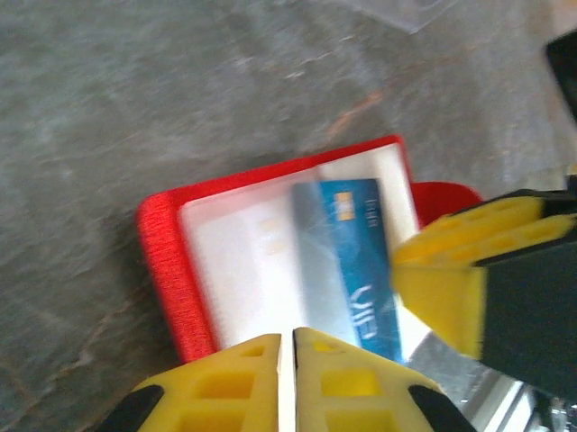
Q: Compute the depth of the spot at (63, 192) in camera coordinates. Give it in mm. Reply in plain English.
A: The depth is 90 millimeters.
Q: Depth check: is the spot at (471, 206) in front of the spot at (288, 229) from the camera's point of view?
A: no
Q: Given the spot at (495, 359) and the spot at (471, 57), return the one farther from the camera. Reply in plain English.
A: It would be the spot at (471, 57).
Q: How far from the camera would you say the spot at (273, 351) is? Give it in mm. Reply in plain English.
A: About 77 millimeters from the camera.
